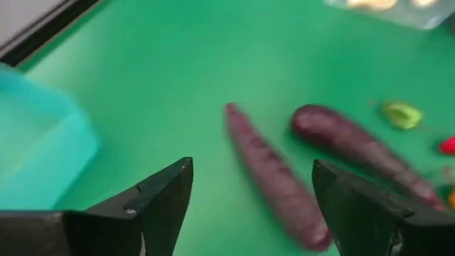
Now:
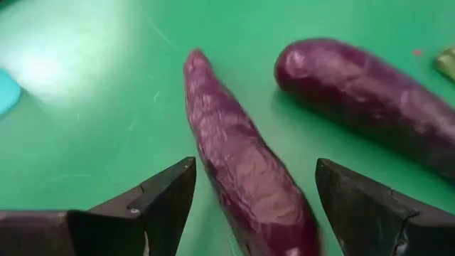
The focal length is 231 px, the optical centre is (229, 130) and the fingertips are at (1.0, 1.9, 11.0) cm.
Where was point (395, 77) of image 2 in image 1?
[365, 135]
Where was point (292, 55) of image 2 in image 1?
[303, 115]
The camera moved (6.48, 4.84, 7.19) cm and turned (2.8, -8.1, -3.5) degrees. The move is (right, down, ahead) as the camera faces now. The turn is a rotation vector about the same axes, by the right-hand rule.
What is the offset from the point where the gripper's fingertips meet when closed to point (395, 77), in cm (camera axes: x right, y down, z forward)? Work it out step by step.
In image 1: (365, 135)
Lens distortion: small
Corrected for the turn = (365, 135) rotated by (-2.8, 8.1, 3.5) degrees = (413, 158)
Disparity in y = 158 - 77 = 81 px
Pixels from centre = 158 - 130 = 28 px
Depth = (focal length * move down - pixels from centre * move ahead) / disparity = (231 * 4.84 - 28 * 7.19) / 81 = (1118.04 - 201.32) / 81 = 916.72 / 81 = 11.3 cm
Right of the camera = (x - centre x) * depth / focal length = (395 - 229) * 11.3 / 231 = 8.1 cm
Down from the camera = (y - centre y) * depth / focal length = (77 - 130) * 11.3 / 231 = -2.6 cm
From the fingertips = (right, down, depth) - fingertips = (8.1, -2.6, 11.3) - (1.0, 1.9, 11.0) = (7.1, -4.5, 0.3) cm
If I closed now, would that point be between the fingertips? no
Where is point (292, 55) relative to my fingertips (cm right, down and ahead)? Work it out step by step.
In image 1: (303, 115)
Lens distortion: small
Corrected for the turn = (303, 115) rotated by (-2.8, 8.1, 3.5) degrees = (341, 132)
Disparity in y = 132 - 55 = 77 px
Pixels from centre = 132 - 130 = 2 px
Depth = (focal length * move down - pixels from centre * move ahead) / disparity = (231 * 4.84 - 2 * 7.19) / 77 = (1118.04 - 14.38) / 77 = 1103.66 / 77 = 14.3 cm
Right of the camera = (x - centre x) * depth / focal length = (292 - 229) * 14.3 / 231 = 3.9 cm
Down from the camera = (y - centre y) * depth / focal length = (55 - 130) * 14.3 / 231 = -4.6 cm
From the fingertips = (right, down, depth) - fingertips = (3.9, -4.6, 14.3) - (1.0, 1.9, 11.0) = (2.9, -6.5, 3.3) cm
If I closed now, would that point be between the fingertips? no
